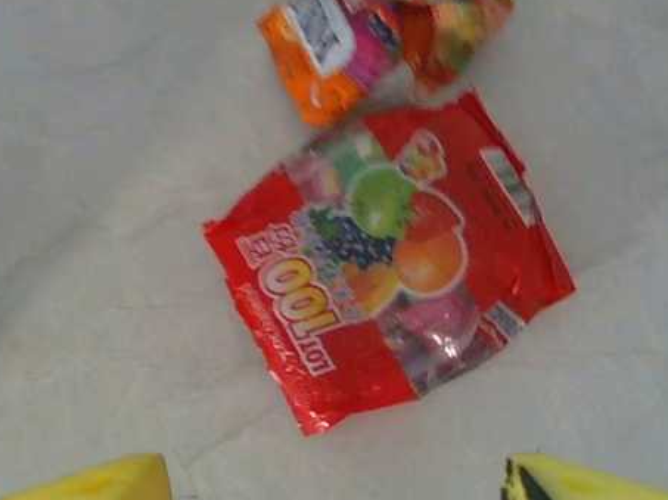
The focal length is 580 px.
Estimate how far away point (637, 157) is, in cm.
35.3
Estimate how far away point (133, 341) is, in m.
0.35
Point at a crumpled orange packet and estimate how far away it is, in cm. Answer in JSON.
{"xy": [378, 21], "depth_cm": 32.4}
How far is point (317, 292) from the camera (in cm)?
29.4
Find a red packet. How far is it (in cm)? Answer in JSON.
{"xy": [392, 266], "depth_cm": 29.3}
